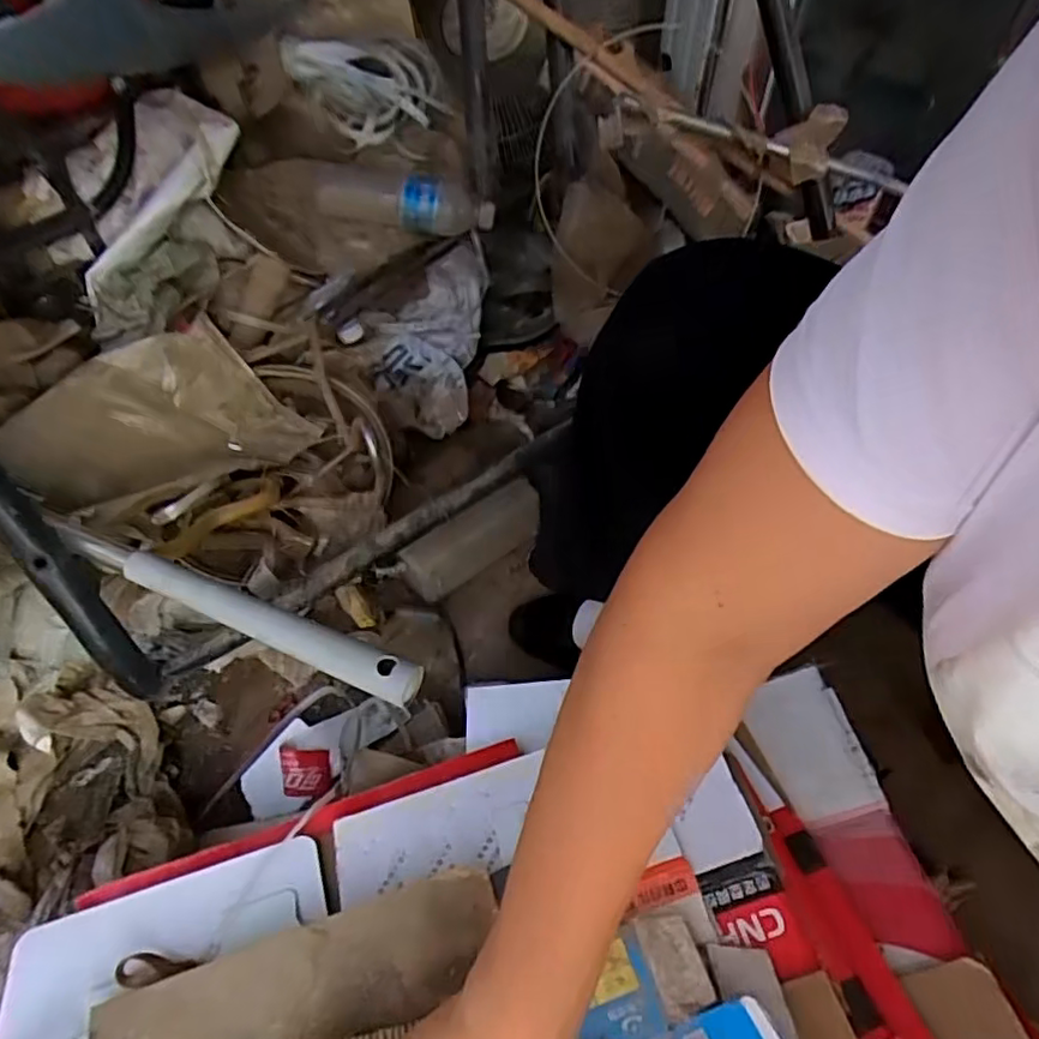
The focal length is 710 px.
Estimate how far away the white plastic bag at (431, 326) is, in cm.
93.3
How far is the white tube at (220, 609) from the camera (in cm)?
53.7
